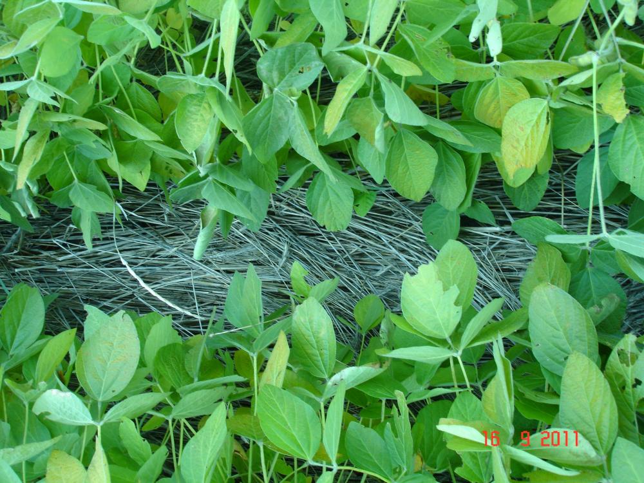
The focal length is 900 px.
What distance separates the spot at 105,136 from the camera, in cm? Just the number. -> 117.4
Depth estimate for the yellowing leaf at 524,139, please. In cm, please. Just the number. -> 95.9
Find the depth of the green leaf at 588,402. In cm, please. Just the number. -> 77.9
Please report the distance between the lens and the spot at 538,403. In cm, please. Just the number. -> 90.8
